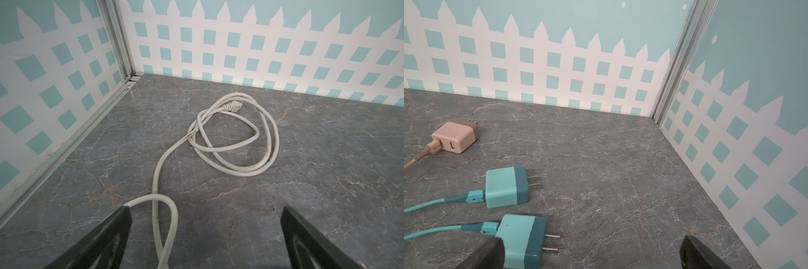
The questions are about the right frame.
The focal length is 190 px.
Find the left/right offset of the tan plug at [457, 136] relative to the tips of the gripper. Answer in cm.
19.0 cm left
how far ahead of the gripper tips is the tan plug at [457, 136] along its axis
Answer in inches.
7.2 in
